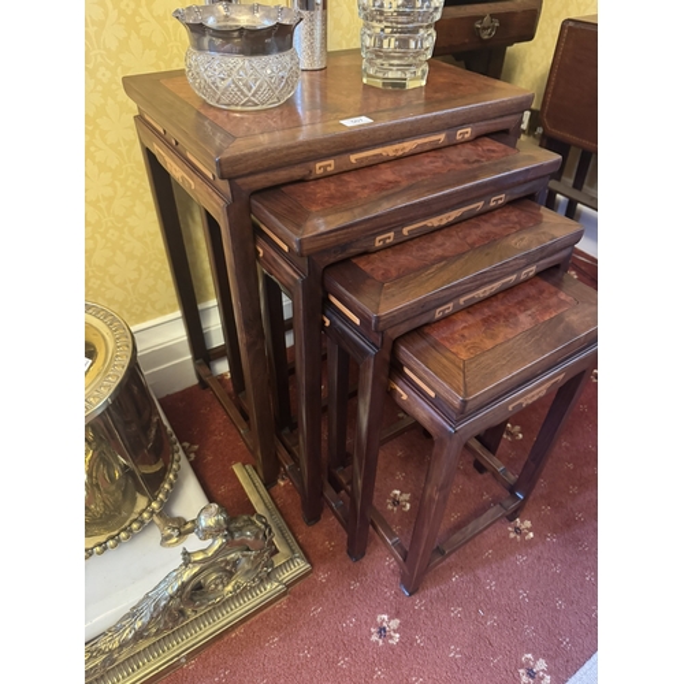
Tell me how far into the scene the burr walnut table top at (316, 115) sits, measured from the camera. around 101.3 cm
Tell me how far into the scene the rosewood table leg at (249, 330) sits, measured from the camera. around 107.9 cm
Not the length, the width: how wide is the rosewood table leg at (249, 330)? around 3.6 cm
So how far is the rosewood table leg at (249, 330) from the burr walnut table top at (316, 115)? around 31.7 cm
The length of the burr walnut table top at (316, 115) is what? around 52.9 cm
